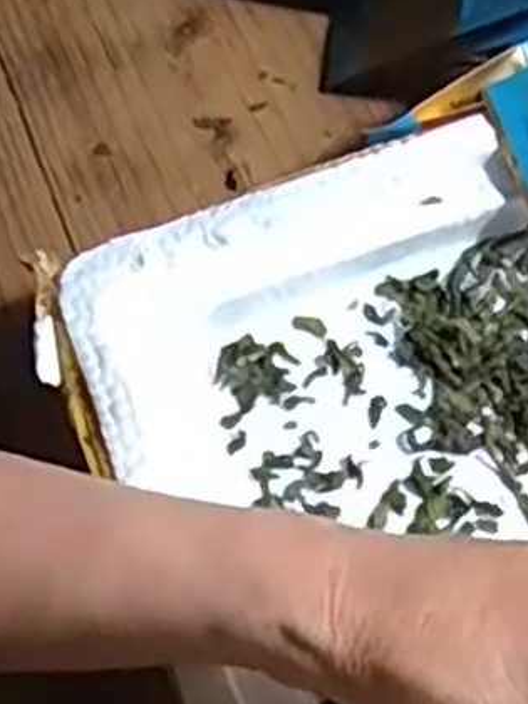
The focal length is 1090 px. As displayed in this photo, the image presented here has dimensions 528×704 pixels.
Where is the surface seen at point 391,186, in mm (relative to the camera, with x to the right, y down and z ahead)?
(44, -57, 373)

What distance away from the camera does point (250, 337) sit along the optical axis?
37.7 cm

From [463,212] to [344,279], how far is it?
0.157 ft

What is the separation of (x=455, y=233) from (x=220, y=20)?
160mm

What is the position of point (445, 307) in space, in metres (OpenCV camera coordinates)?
(0.063, -0.016, 0.378)

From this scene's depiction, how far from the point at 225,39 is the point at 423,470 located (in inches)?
8.42

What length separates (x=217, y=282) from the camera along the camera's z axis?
1.203 ft

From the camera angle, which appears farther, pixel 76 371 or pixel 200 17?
pixel 200 17

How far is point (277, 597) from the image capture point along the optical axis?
0.828 ft

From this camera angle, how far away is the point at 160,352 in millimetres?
363

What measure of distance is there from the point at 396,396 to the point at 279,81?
15.9cm

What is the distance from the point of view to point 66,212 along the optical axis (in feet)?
1.413

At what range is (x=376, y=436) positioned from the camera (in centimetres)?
36.2

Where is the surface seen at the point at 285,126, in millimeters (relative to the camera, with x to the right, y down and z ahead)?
(9, -93, 448)

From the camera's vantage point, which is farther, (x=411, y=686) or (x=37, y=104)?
(x=37, y=104)

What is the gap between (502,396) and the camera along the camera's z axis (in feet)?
1.189

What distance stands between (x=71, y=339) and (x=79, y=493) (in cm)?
7.6

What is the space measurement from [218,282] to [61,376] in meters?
0.060

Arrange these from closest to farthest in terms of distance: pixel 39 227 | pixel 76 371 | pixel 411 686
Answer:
pixel 411 686 < pixel 76 371 < pixel 39 227

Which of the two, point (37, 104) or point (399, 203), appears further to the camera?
point (37, 104)

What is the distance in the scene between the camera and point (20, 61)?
46.4cm

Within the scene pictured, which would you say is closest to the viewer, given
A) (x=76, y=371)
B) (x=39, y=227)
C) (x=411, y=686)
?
(x=411, y=686)

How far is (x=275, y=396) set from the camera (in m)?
0.369
